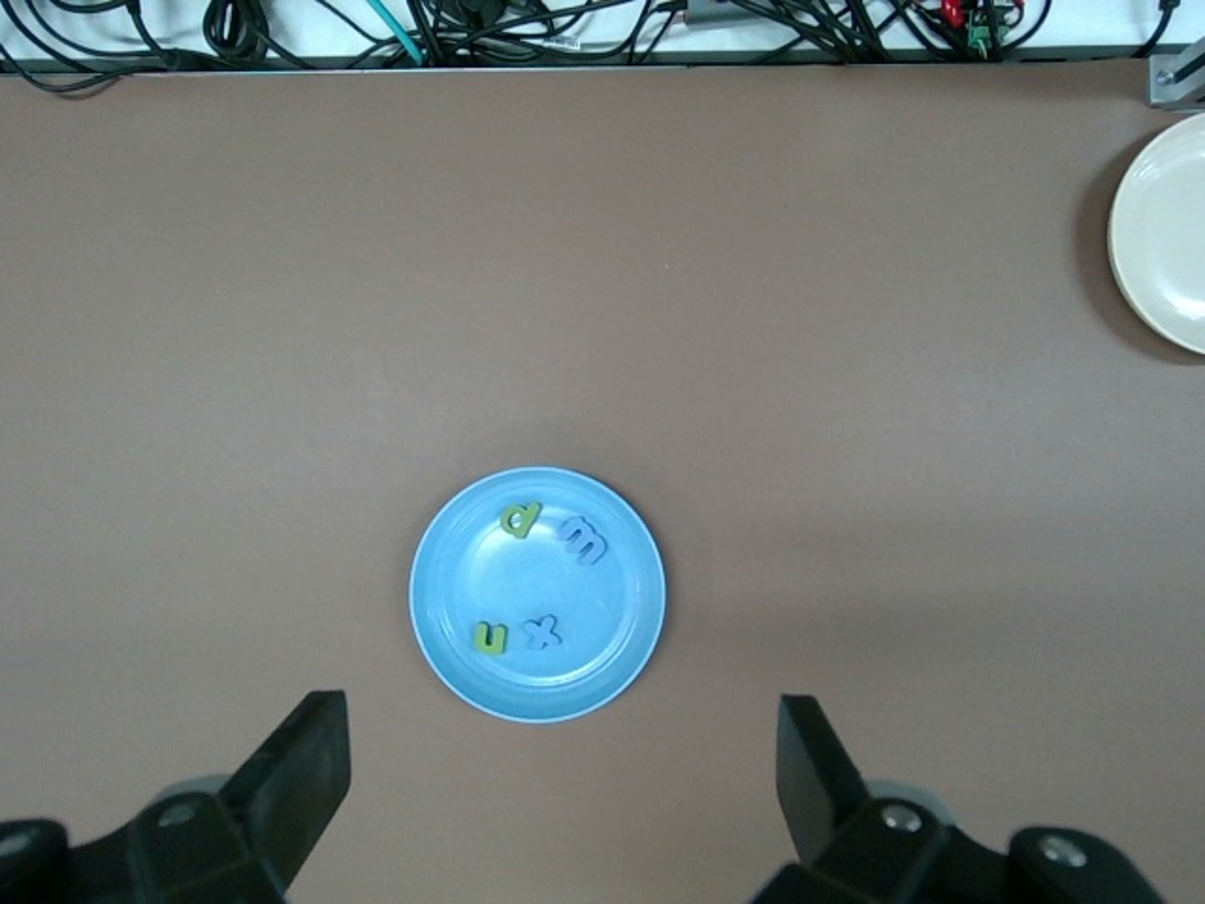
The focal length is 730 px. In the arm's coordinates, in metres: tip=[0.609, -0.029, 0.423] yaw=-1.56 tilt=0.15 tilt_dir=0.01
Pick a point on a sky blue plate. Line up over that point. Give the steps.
Sky blue plate: pixel (537, 579)
Where the gripper would land: (598, 568)
Offset right in the picture ~ -0.050 m
Offset up in the picture ~ -0.007 m
Picture right, in the arm's axes = (cos(yaw), sin(yaw)) = (cos(-1.56), sin(-1.56)) = (0.011, -1.000)
Picture up, in the arm's axes = (-sin(yaw), cos(yaw)) = (1.000, 0.011)
Move = offset right * picture right + offset up * picture up = -0.050 * (0.011, -1.000) + (-0.007) * (1.000, 0.011) = (-0.008, 0.050) m
Target = tip + move = (0.609, -0.029) + (-0.008, 0.050) = (0.601, 0.021) m
Distance to move = sqrt((-0.008)**2 + 0.050**2) = 0.051 m
Lined up before moving (within 0.02 m)? 0.051 >= 0.02, so no
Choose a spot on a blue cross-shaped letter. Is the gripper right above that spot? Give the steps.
Blue cross-shaped letter: pixel (541, 629)
Where the gripper would land: (598, 568)
Offset right in the picture ~ -0.048 m
Offset up in the picture ~ -0.047 m
Picture right, in the arm's axes = (cos(yaw), sin(yaw)) = (cos(-1.56), sin(-1.56)) = (0.011, -1.000)
Picture up, in the arm's axes = (-sin(yaw), cos(yaw)) = (1.000, 0.011)
Move = offset right * picture right + offset up * picture up = -0.048 * (0.011, -1.000) + (-0.047) * (1.000, 0.011) = (-0.048, 0.047) m
Target = tip + move = (0.609, -0.029) + (-0.048, 0.047) = (0.561, 0.018) m
Distance to move = sqrt((-0.048)**2 + 0.047**2) = 0.067 m
Lined up (within 0.02 m)? 0.067 >= 0.02, so no
